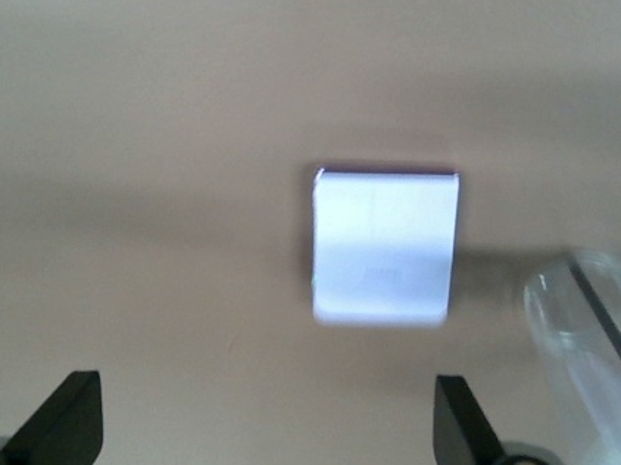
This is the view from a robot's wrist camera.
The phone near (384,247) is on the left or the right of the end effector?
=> My answer: right.
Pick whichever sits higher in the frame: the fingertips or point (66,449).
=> In the frame, the fingertips appear higher than point (66,449).
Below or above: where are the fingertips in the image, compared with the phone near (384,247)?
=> In the image, the fingertips are below the phone near (384,247).
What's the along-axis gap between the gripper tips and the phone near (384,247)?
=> 14.9 centimeters from the fingertips.
